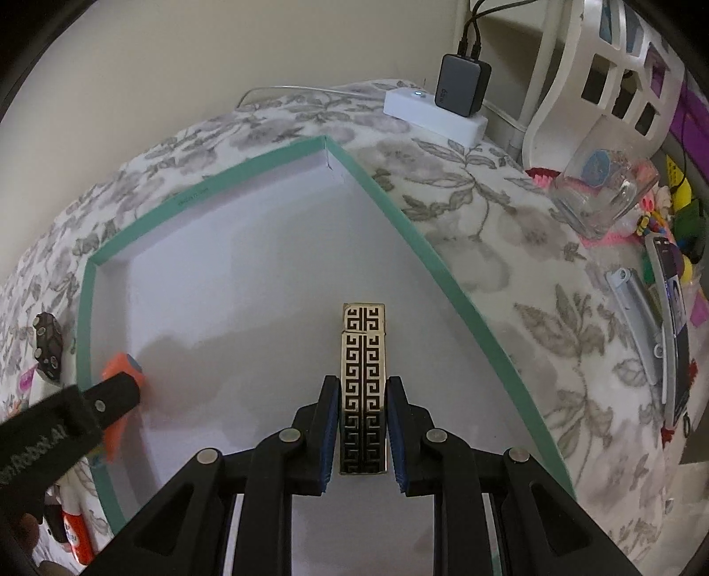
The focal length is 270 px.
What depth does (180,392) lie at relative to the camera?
0.13m

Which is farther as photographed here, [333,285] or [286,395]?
[333,285]

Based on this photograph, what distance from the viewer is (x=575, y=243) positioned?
17.6cm

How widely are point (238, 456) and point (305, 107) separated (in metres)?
0.36

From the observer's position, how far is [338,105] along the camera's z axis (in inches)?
10.54

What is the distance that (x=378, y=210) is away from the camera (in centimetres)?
17.3

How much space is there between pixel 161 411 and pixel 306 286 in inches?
4.59

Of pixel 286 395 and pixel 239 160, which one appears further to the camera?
pixel 239 160

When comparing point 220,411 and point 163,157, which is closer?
point 220,411

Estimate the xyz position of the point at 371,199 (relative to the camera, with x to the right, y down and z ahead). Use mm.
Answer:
(8, -72, 163)

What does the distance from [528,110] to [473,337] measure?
331 millimetres

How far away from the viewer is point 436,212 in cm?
18.3

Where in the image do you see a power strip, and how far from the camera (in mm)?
(437, 113), 220 mm

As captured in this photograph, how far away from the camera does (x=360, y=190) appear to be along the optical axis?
0.563ft

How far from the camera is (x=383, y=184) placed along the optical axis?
0.20m

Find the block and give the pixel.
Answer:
[122,366]

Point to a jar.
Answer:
(605, 191)

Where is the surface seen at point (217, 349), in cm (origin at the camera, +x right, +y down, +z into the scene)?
(-8.0, 2.1, 13.8)

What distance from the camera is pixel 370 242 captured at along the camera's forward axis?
16.6 centimetres

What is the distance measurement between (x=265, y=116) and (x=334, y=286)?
0.898 ft
